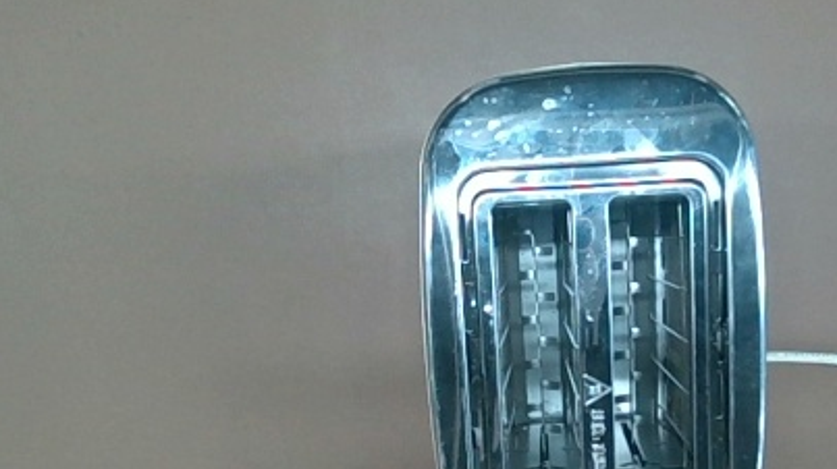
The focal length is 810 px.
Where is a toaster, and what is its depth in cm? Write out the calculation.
Location: (595, 335)
Edges: (426, 347), (764, 334)
Apparent size = √((764 − 426)² + (347 − 334)²) = 338 px
Actual size ≈ 15.5 cm
Distance = focal length × actual size / apparent size = 810 × 15.5 / 338 = 37.1 cm
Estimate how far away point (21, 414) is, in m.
0.56
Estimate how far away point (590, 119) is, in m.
0.35
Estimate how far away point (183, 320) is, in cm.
55.1
